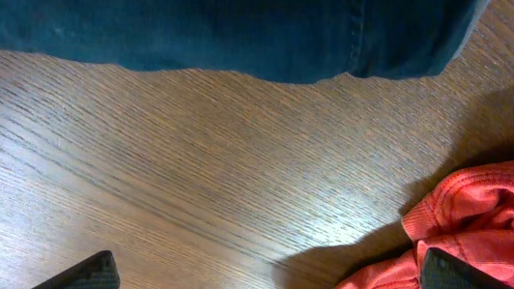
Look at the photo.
> Camera distance of the wrinkled orange cloth at (498, 216)?
A) 6in B) 12in C) 23in
A
> Left or right: which way must the jaws travel to line up with the wrinkled orange cloth at (498, 216)?
A) left B) right
B
